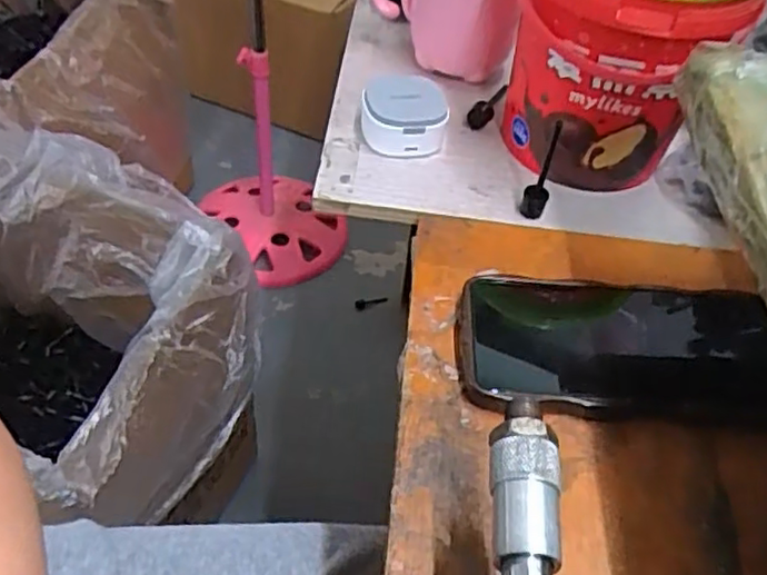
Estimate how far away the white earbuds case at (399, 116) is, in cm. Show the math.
Opposite edges: (360, 116), (450, 116)
Real size ≈ 5.8 cm
Size in pixels = 450 − 360 = 90 px
Focal length ≈ 730 px
Distance from the camera = focal length × real size / size in pixels = 730 × 5.8 / 90 = 47.0 cm
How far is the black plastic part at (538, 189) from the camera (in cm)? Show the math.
Opposite edges: (560, 121), (528, 219)
Real size ≈ 6.0 cm
Size in pixels = √((560 − 528)² + (219 − 121)²) = 103 px
Distance from the camera = focal length × real size / size in pixels = 730 × 6.0 / 103 = 42.5 cm
